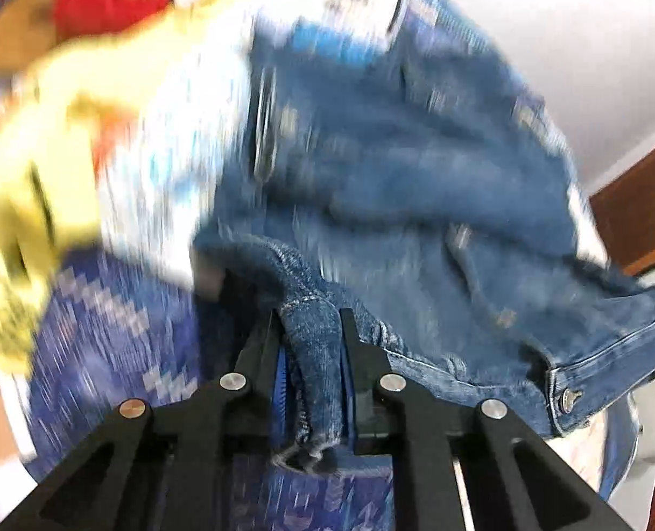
In this picture, how far from the camera is the spot at (121, 192)?
0.180m.

What distance separates the spot at (379, 417) from the spot at (91, 399)?
0.200m.

Checking: how far is the spot at (379, 417) from my camera right now?
0.070m.

please estimate depth for the spot at (91, 399)
0.166m.

Nearer to camera: the spot at (119, 292), or the spot at (332, 198)?
The spot at (119, 292).

Depth reading at the spot at (58, 379)?
0.159m.

